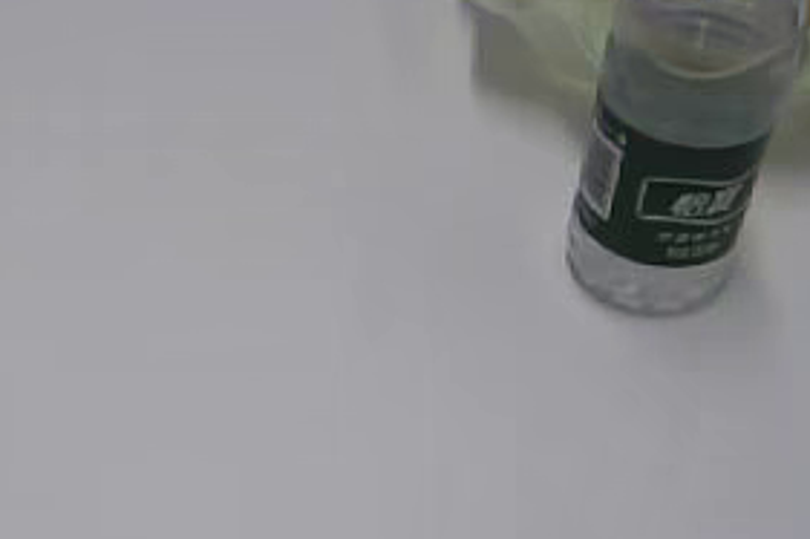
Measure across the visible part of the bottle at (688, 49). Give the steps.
Physical span ≈ 5.6 cm
Endpoints: (614, 28), (792, 78)
Apparent span = sqrt((792 - 614)^2 + (78 - 28)^2) = 185 px
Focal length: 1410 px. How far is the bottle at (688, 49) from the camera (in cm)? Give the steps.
Distance from the camera = focal length * physical span / apparent span = 1410 * 5.6 / 185 = 42.7 cm
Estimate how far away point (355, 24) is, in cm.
62.3
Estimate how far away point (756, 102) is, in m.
0.44
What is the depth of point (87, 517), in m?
0.44
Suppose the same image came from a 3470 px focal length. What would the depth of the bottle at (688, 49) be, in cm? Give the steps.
Distance from the camera = focal length * physical span / apparent span = 3470 * 5.6 / 185 = 105.0 cm
